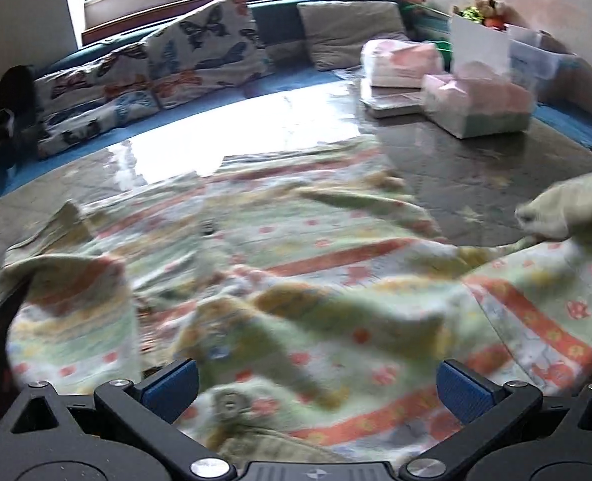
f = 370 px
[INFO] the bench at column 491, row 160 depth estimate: 348 mm.
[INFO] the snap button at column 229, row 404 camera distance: 169 mm.
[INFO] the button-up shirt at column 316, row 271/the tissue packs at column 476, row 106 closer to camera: The button-up shirt.
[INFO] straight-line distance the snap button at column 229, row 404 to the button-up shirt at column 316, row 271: 105 mm.
